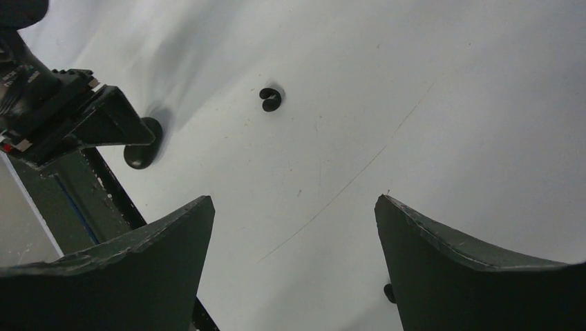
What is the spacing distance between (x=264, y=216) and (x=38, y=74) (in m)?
0.242

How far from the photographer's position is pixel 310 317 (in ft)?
1.037

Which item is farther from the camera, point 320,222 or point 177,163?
point 177,163

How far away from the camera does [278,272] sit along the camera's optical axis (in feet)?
1.072

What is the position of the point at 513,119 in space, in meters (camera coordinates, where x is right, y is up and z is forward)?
(0.193, 0.042, 0.260)

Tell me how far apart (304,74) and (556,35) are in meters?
0.224

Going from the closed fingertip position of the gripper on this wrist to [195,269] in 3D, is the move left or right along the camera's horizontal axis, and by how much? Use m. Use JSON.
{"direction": "left", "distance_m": 0.041}

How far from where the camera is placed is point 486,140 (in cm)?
26.6

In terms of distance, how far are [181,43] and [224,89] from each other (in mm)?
88

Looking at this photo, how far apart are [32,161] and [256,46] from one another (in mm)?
239

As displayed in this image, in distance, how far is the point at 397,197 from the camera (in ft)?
0.951

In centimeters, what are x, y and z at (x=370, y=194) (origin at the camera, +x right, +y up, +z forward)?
(7.4, -2.8, 29.7)

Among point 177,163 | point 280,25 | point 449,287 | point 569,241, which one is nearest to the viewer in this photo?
point 449,287

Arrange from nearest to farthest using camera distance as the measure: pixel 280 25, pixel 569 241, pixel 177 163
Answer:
pixel 569 241 < pixel 280 25 < pixel 177 163

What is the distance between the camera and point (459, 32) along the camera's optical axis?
273 millimetres

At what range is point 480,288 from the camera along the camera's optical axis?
0.065 meters

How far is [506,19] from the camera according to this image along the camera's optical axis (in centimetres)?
26.2

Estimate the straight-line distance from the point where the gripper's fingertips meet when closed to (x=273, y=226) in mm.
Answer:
187

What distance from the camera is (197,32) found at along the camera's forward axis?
358mm

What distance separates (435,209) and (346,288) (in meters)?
0.119

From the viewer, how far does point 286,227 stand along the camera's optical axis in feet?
1.063

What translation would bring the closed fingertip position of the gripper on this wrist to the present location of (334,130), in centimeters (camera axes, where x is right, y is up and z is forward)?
(4.1, 5.5, 15.9)

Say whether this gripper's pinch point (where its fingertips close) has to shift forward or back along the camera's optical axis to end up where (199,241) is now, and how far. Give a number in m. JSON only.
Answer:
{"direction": "back", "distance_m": 0.024}

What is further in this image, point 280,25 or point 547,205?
point 280,25

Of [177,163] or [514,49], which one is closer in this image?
[514,49]

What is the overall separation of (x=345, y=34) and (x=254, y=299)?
0.305 metres

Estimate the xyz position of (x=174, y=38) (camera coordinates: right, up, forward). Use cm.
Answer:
(-15.1, 16.1, 36.8)
